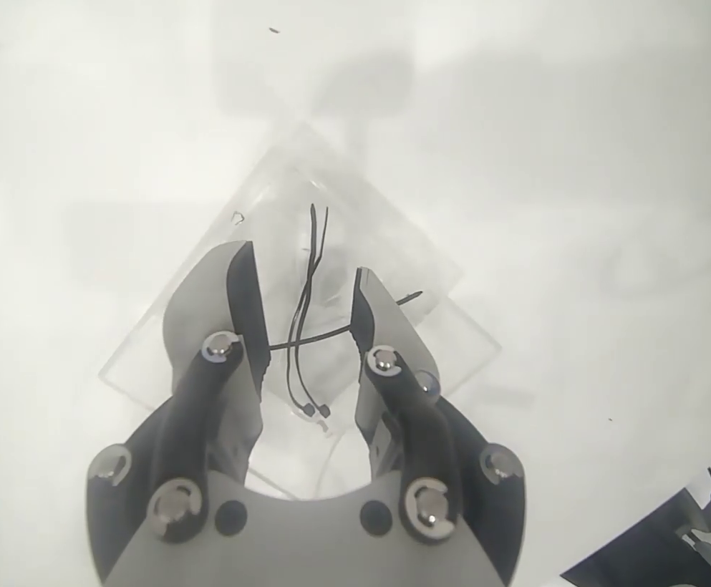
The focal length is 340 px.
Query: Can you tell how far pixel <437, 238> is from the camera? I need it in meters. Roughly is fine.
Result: Roughly 0.15 m
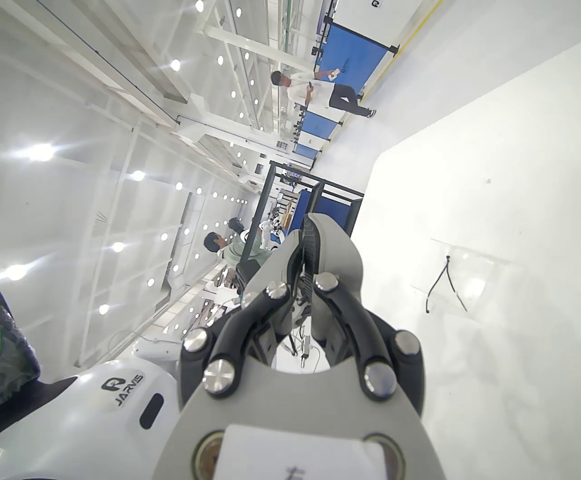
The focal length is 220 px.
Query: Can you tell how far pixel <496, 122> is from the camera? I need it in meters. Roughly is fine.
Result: Roughly 0.33 m
